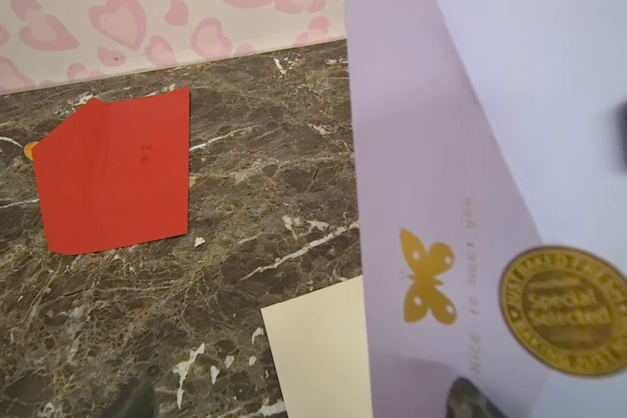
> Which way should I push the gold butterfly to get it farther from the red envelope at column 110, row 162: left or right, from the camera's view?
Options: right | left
right
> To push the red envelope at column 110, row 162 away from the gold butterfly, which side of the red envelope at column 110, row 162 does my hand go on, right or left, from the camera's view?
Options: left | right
right
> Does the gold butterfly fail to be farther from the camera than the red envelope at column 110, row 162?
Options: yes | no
yes
